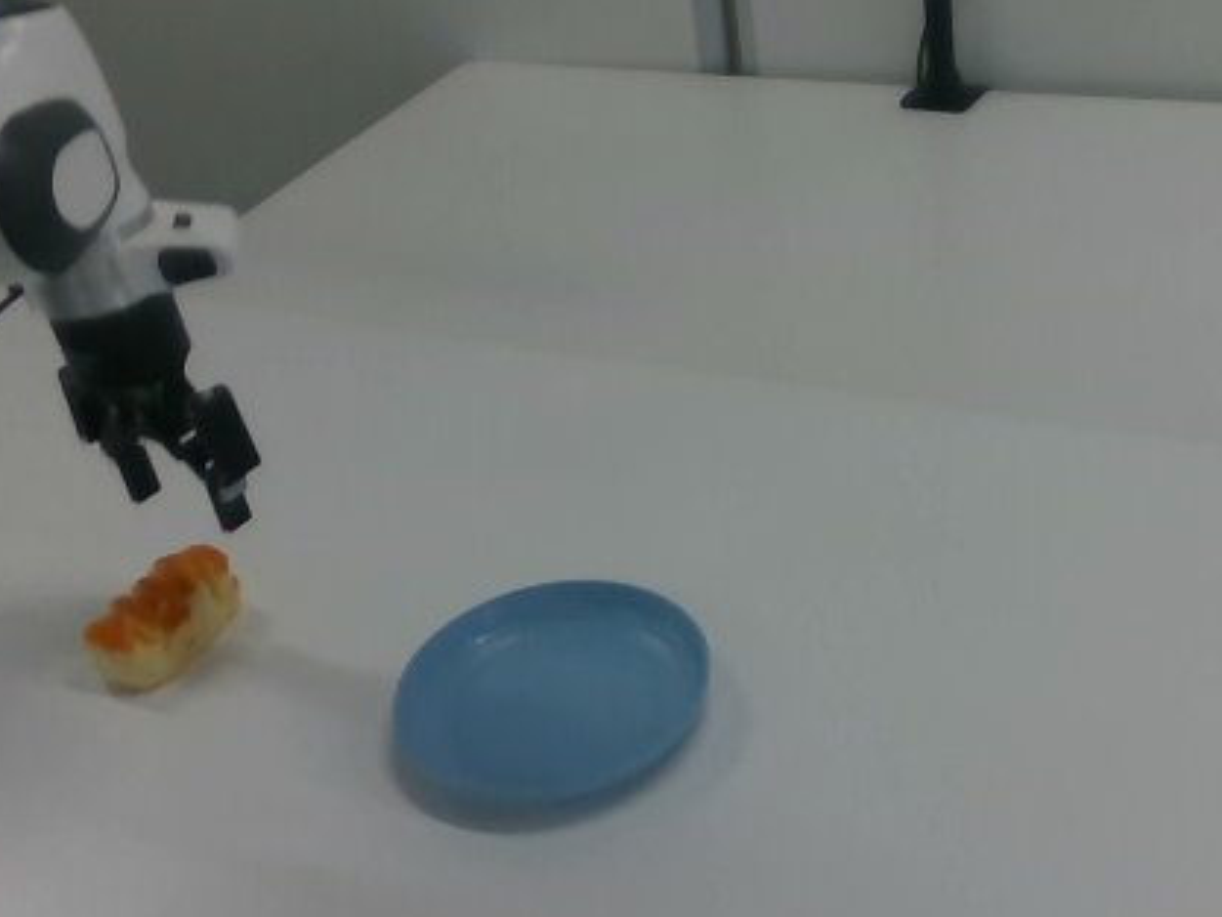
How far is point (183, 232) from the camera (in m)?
1.067
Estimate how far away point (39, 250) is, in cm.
94.8
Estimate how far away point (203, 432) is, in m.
1.100
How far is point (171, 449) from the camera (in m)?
1.126
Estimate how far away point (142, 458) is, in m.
1.202
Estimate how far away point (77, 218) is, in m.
0.963
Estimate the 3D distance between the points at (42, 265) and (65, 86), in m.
0.113
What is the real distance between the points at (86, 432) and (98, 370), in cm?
11.5
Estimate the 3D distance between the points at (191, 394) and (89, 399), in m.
0.108
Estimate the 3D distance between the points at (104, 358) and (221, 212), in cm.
11.5
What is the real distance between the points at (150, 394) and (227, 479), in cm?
7.2
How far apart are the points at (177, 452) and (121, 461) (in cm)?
8.6
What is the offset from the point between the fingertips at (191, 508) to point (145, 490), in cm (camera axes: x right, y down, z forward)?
-3.7, -1.1, 2.0
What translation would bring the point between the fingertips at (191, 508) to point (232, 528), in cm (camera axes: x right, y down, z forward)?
3.6, 1.3, -3.3
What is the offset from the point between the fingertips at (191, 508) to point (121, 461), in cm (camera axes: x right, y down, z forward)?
-4.7, -3.1, -0.1
